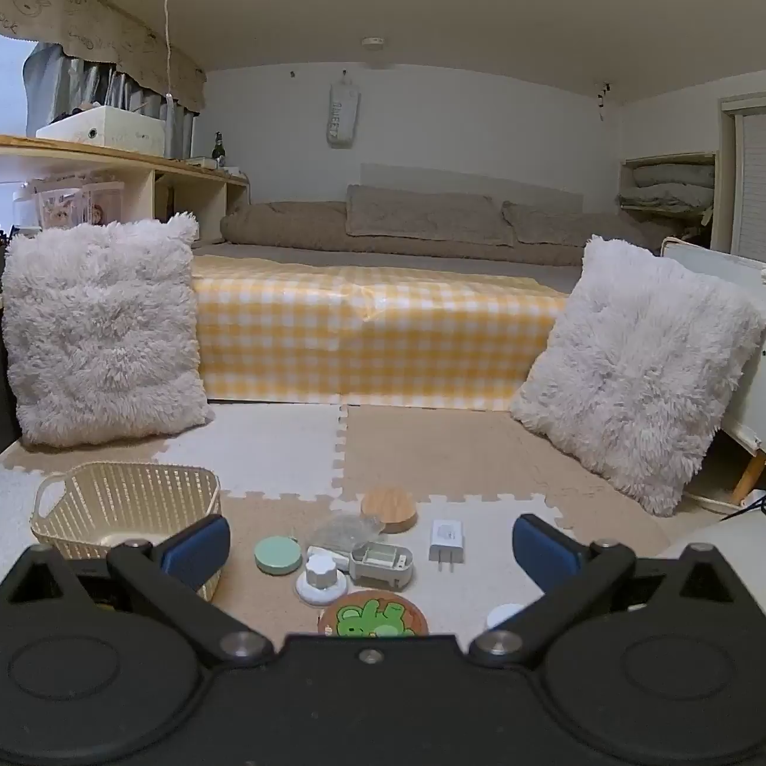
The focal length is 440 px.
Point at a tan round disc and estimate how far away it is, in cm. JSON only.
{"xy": [389, 504], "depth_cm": 52.3}
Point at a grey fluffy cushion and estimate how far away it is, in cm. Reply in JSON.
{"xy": [98, 323], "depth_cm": 57.5}
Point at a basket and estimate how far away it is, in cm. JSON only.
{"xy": [111, 504], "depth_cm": 44.1}
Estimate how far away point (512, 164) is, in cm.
194.1
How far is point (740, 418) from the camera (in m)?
0.508
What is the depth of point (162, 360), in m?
0.640
